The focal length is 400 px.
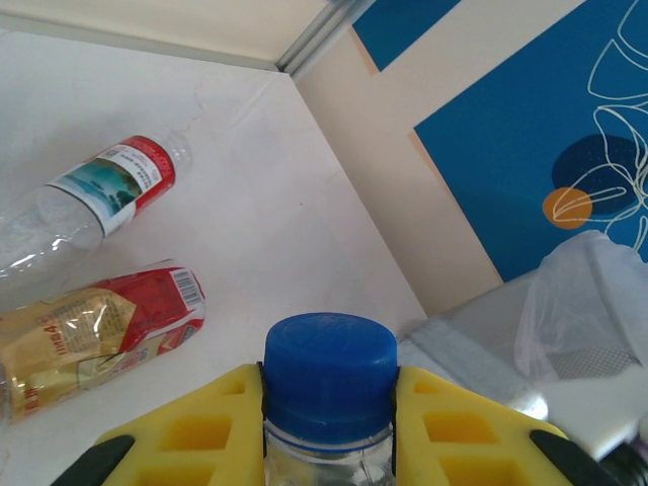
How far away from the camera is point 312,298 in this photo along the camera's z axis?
0.500 m

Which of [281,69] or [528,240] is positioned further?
[281,69]

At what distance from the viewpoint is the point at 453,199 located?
653 millimetres

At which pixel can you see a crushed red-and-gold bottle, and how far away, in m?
(96,339), 0.259 m

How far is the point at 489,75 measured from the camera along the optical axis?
0.579 meters

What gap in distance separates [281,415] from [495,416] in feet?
0.135

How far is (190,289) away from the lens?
0.313 m

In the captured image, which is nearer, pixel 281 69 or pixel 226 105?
pixel 226 105

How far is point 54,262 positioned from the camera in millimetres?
279

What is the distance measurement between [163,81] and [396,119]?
0.370 m

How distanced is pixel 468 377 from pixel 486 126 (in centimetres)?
36.8

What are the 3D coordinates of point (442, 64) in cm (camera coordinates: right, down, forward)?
(18.3, -27.5, 61.1)

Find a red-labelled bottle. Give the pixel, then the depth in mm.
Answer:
[106,193], 300 mm

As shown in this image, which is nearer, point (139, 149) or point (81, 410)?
point (81, 410)

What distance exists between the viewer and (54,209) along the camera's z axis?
0.906 ft

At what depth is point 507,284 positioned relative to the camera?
51.0cm

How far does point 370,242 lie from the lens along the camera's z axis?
650 mm

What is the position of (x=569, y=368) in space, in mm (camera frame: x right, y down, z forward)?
(239, 122, 384)

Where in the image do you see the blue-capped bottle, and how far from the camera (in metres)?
[329, 354], 0.082 metres
